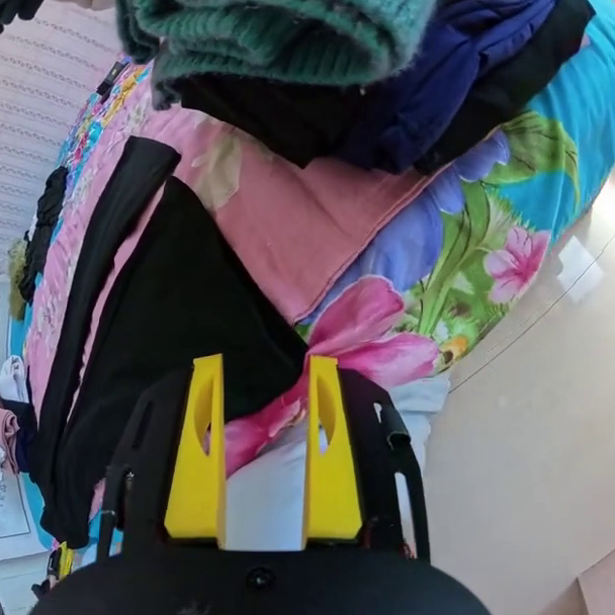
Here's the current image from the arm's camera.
| the spot at x=450, y=189 camera depth (cm) | 15 |
| depth at the spot at x=236, y=220 (cm) | 21 |
| the spot at x=192, y=465 z distance from camera (cm) | 6 |
| the spot at x=319, y=505 observed depth (cm) | 6 |
| the spot at x=213, y=175 camera range (cm) | 23 |
| the spot at x=308, y=275 depth value (cm) | 18 |
| distance camera to the spot at x=441, y=170 (cm) | 15 |
| real distance the spot at x=192, y=465 to the spot at x=308, y=275 (cm) | 14 |
